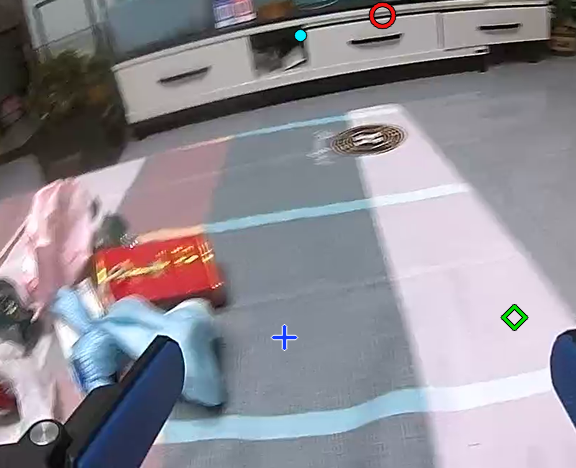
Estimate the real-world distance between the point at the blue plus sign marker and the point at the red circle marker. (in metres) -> 1.78
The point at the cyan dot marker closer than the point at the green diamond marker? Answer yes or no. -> No.
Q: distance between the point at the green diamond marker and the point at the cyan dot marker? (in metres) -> 1.83
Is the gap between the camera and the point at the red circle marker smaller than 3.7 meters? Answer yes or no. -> Yes.
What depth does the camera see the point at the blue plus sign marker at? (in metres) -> 0.28
